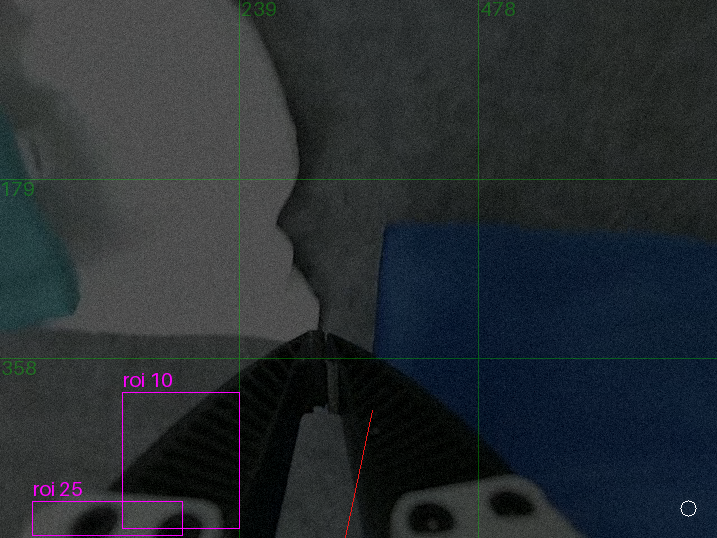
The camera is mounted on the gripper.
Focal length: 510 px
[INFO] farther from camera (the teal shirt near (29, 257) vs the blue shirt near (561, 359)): the blue shirt
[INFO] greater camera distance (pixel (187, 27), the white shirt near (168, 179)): the white shirt near (168, 179)
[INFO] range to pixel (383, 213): 0.167m
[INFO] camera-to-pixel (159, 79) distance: 0.141m
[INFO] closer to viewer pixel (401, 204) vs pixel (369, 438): pixel (369, 438)
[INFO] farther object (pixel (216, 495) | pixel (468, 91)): pixel (468, 91)
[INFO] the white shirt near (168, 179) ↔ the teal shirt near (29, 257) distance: 0.045m
